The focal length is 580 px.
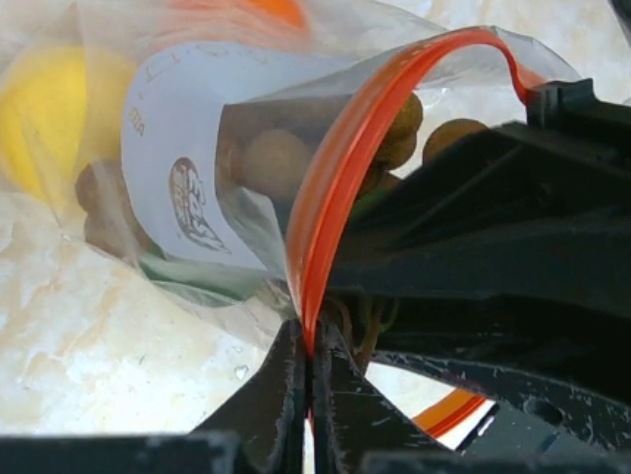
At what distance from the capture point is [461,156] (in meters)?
0.170

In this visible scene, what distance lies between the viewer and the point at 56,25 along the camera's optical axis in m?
0.310

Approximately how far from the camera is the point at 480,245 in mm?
131

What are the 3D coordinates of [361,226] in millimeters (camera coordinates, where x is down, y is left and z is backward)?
(-3, -14, -172)

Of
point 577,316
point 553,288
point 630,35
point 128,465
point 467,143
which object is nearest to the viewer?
point 128,465

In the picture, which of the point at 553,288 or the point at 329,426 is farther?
the point at 553,288

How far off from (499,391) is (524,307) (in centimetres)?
2.4

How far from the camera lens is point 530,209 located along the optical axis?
14.9 cm

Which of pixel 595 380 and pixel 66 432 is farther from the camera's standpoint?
pixel 66 432

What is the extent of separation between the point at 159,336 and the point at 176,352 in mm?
14

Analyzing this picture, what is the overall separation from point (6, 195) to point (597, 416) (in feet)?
0.950

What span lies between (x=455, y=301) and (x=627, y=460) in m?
0.135

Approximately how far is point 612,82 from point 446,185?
426mm

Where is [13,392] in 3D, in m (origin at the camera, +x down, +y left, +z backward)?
(0.082, 0.160, -0.297)

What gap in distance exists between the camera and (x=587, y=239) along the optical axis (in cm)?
11.4

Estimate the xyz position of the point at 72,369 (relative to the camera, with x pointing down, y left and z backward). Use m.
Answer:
(0.073, 0.134, -0.310)

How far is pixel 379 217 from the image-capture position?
0.173 metres

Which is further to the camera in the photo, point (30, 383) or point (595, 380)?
point (30, 383)

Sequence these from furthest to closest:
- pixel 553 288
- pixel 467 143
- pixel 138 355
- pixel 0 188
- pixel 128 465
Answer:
pixel 138 355, pixel 0 188, pixel 467 143, pixel 553 288, pixel 128 465

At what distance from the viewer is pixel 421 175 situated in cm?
17.2

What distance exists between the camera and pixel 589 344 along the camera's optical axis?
0.138 meters

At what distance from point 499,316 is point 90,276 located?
0.237 meters

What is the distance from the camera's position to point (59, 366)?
30.7 cm
